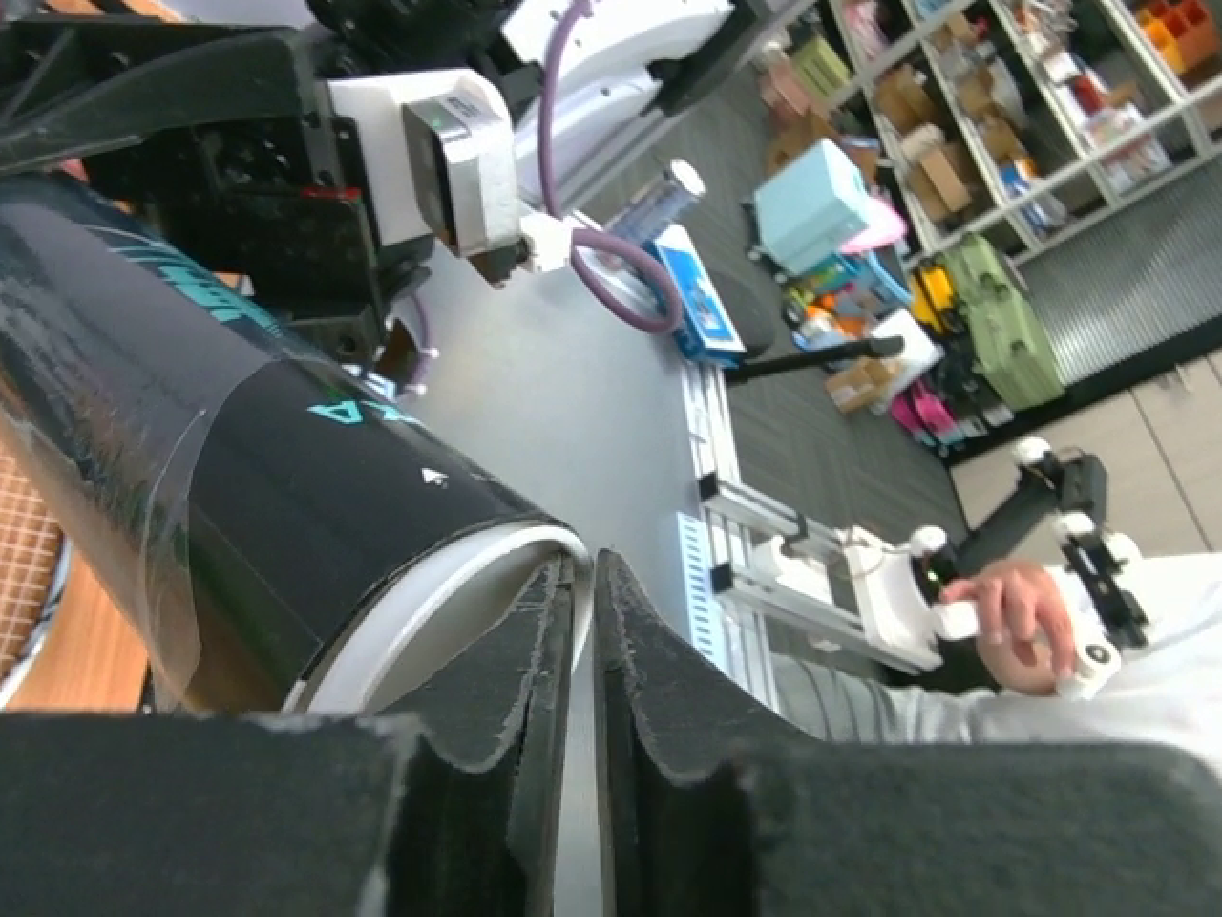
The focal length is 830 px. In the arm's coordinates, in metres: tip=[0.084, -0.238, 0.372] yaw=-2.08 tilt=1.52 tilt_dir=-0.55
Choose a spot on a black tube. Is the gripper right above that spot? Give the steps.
Black tube: at (247, 488)
Spot straight below the gripper: (43, 847)
Error right in the image: about -0.054 m (as if seen from straight overhead; perspective puts the point's pixel right of the landing spot)
Error up in the image: about 0.002 m
Image right, in the arm's axes = (cos(yaw), sin(yaw)) = (cos(-2.08), sin(-2.08)) = (-0.487, -0.873)
Image up, in the arm's axes = (-sin(yaw), cos(yaw)) = (0.873, -0.487)
Move = error right * image right + error up * image up = -0.054 * (-0.487, -0.873) + 0.002 * (0.873, -0.487) = (0.028, 0.046) m
Target = tip + move = (0.084, -0.238) + (0.028, 0.046) = (0.112, -0.192) m
Length of the move = sqrt(0.028^2 + 0.046^2) = 0.054 m
Lined up (within 0.02 m)? 0.054 >= 0.02, so no
